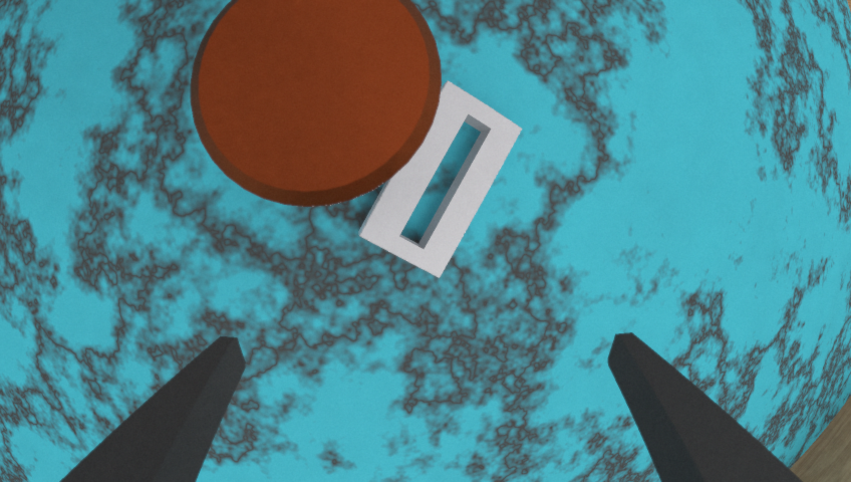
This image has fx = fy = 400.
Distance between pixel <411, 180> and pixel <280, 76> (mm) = 118
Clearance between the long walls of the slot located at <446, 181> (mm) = 15
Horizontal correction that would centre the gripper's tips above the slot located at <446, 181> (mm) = 51
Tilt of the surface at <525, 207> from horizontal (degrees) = 0
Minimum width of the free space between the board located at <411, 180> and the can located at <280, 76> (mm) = 5
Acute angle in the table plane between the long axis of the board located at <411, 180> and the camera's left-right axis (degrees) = 60
